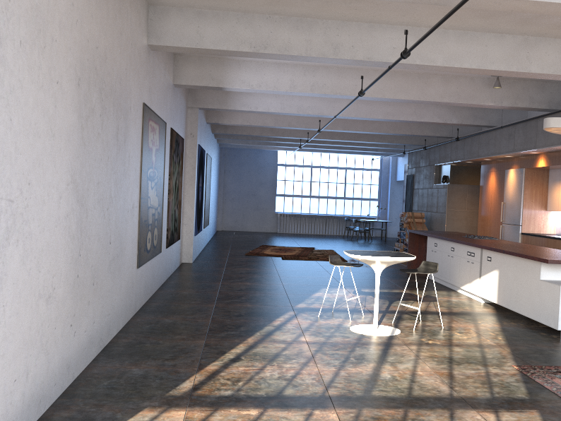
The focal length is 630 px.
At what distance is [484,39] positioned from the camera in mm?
8472

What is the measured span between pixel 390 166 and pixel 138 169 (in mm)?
20502

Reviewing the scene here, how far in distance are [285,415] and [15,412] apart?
5.84ft

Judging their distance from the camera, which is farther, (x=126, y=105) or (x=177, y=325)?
(x=177, y=325)

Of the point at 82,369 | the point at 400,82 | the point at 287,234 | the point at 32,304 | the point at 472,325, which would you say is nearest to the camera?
the point at 32,304

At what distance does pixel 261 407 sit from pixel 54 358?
5.10ft

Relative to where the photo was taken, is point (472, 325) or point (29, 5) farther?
point (472, 325)

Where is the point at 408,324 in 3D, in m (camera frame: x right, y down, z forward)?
(1.67, 1.48, 8.03)

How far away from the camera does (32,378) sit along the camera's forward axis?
4.19m

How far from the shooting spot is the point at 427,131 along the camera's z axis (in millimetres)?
17247

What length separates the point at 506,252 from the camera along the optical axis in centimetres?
878

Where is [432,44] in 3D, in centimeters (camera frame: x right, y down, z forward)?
(206, -226, 843)

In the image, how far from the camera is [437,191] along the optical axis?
17805 millimetres

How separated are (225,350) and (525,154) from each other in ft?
29.7

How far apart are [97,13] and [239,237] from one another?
17.8 meters

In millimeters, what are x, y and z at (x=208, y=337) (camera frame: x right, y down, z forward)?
(-794, 1399, 6941)

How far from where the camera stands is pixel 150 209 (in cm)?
906

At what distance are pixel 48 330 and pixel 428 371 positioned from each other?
3.38m

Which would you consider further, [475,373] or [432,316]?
[432,316]

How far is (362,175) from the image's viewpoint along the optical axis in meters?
27.6

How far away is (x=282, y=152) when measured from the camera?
89.8ft

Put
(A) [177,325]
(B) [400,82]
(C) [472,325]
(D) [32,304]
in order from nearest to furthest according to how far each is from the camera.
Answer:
(D) [32,304]
(A) [177,325]
(C) [472,325]
(B) [400,82]

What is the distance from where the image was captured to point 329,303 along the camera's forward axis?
945 cm
